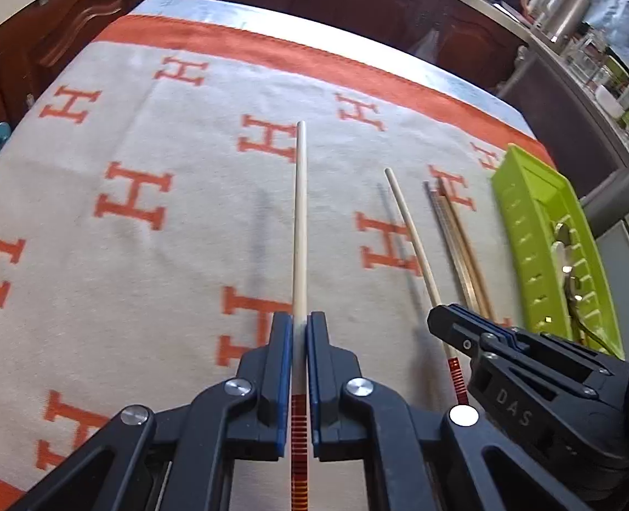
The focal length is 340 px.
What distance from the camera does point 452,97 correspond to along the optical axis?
15.92 inches

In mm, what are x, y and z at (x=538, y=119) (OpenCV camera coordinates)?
(703, -403, 812)

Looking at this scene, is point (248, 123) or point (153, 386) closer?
point (153, 386)

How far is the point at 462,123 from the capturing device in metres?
0.375

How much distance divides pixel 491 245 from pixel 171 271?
0.851 feet

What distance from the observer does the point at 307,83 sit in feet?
0.996

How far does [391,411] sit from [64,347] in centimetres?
15.7

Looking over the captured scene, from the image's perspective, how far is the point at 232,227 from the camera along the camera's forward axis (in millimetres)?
200

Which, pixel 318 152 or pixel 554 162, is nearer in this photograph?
pixel 318 152

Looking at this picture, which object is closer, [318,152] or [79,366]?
[79,366]

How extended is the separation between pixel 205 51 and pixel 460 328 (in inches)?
13.01

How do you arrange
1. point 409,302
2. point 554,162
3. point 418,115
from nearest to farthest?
point 409,302
point 418,115
point 554,162

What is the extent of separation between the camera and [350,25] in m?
0.862

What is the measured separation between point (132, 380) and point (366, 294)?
0.472 feet

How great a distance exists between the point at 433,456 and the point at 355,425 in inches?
0.83

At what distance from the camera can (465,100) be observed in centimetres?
43.3

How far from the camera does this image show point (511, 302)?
0.251m

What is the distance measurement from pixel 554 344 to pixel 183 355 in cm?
20.2

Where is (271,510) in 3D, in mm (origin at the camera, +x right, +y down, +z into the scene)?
(-19, 127, 131)

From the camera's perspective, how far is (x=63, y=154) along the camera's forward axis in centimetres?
18.0

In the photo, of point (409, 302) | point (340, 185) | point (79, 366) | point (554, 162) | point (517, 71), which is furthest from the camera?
point (517, 71)

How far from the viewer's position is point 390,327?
20.3cm

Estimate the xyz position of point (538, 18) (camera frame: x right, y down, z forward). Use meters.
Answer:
(0.861, -0.856, 0.810)
